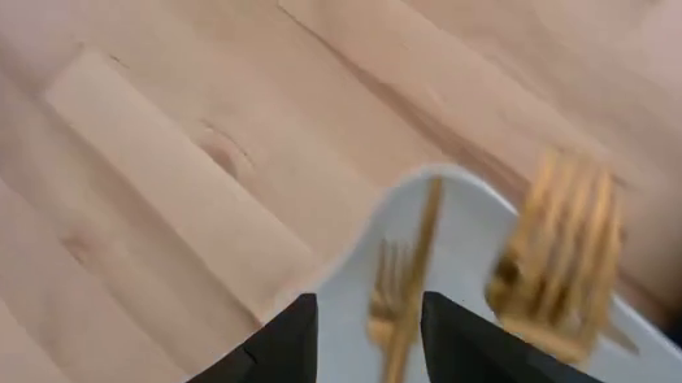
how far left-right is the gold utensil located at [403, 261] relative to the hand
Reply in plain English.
Something like 2.3 centimeters to the right.
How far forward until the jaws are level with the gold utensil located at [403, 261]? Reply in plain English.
Close to 9.9 centimeters.
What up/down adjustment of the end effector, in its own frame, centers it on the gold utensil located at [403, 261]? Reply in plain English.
Move the gripper 3.1 centimeters down.
